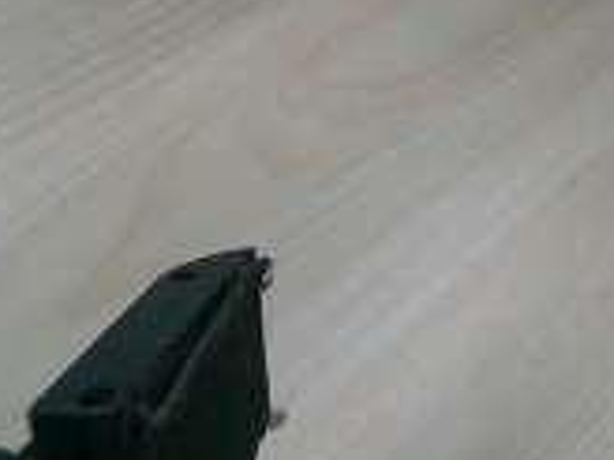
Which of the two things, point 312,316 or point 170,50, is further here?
point 170,50

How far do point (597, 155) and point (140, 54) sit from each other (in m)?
0.13

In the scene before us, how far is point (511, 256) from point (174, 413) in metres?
0.13

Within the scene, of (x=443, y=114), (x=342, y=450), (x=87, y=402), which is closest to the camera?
(x=87, y=402)

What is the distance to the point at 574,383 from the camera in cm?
16.7

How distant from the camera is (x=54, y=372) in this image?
0.18 m

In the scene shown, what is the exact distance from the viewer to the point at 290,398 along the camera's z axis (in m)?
0.17

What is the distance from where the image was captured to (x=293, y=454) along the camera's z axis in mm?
162

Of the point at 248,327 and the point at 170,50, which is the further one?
the point at 170,50

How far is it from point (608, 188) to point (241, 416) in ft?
0.46

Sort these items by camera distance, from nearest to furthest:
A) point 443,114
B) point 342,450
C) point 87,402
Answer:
1. point 87,402
2. point 342,450
3. point 443,114

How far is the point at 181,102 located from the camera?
0.728ft

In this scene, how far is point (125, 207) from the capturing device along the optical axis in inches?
7.93

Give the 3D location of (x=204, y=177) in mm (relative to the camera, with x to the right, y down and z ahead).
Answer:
(-24, -13, 206)

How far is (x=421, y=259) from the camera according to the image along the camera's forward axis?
0.618 feet

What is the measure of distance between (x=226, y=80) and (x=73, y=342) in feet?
0.27

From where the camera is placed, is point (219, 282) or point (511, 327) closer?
point (219, 282)

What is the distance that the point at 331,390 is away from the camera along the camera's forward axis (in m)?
0.17

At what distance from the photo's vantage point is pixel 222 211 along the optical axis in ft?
0.66

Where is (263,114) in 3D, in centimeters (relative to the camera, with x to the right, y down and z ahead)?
(-1.0, -3.0, 21.8)

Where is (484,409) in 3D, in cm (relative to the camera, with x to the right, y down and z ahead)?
(3.7, 3.7, 16.5)

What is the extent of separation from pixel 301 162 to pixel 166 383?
0.14 meters

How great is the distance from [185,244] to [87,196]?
0.03 m
